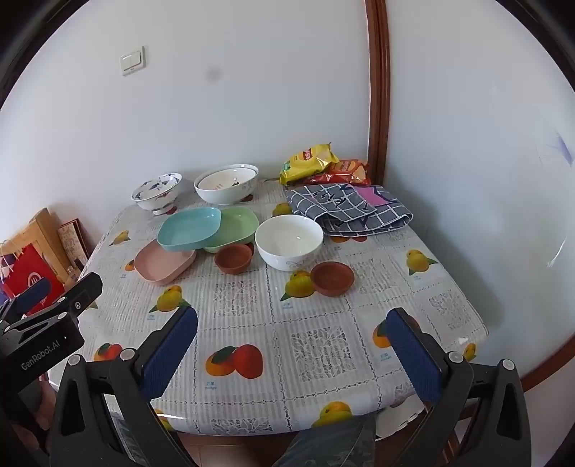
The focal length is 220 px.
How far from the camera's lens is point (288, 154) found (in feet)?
2.377

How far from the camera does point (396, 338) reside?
0.095m

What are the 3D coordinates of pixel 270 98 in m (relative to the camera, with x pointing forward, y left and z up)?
(0.595, 0.069, 0.470)

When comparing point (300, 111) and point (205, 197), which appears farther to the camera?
point (300, 111)

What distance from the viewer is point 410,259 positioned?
16.17 inches

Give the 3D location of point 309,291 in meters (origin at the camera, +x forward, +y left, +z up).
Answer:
(0.369, -0.029, -0.079)

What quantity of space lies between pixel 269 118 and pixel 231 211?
0.348m

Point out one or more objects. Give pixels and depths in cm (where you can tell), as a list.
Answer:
- blue-patterned bowl [156,192]
- blue plate [189,230]: 46.3 cm
- checked cloth [352,208]: 51.3 cm
- large white bowl [226,183]
- green plate [239,226]: 51.9 cm
- pink plate [164,266]: 42.1 cm

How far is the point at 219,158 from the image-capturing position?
0.684 meters

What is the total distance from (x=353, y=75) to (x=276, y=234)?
0.626 meters

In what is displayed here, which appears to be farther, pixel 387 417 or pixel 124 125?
pixel 124 125

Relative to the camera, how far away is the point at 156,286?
15.14 inches

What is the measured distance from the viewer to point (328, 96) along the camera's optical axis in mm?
617

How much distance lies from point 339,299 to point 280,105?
0.614 metres

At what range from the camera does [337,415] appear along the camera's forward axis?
8.54 inches

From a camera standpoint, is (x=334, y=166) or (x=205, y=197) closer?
(x=205, y=197)

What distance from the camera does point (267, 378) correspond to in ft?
0.846

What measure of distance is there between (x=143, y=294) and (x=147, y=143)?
533 mm
